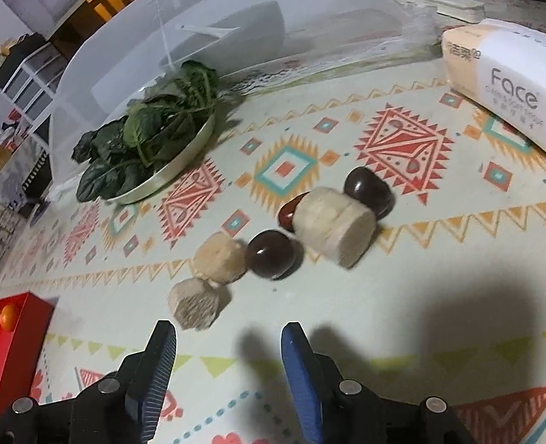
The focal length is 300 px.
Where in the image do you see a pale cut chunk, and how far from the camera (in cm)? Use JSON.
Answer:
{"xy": [197, 305], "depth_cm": 15.7}

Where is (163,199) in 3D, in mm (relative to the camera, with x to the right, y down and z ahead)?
(-105, -23, 274)

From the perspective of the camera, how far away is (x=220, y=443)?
117 millimetres

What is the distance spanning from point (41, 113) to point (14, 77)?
27.0 centimetres

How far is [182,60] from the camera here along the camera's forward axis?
291mm

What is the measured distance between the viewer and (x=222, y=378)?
0.463 ft

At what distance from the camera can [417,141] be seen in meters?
0.188

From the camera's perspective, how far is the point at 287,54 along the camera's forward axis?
303mm

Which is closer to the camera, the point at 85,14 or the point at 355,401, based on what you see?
the point at 355,401

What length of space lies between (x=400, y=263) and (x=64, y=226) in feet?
1.421

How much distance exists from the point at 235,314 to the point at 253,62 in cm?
27.5

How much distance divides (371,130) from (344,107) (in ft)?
0.143

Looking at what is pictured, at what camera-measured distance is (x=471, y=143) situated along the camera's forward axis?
0.551 ft

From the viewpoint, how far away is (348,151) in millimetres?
210

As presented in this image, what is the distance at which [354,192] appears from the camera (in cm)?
15.7

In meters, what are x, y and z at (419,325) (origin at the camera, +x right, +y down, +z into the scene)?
(0.070, 0.045, 0.120)

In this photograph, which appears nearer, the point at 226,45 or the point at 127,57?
the point at 226,45

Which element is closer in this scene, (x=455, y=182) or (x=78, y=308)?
(x=455, y=182)
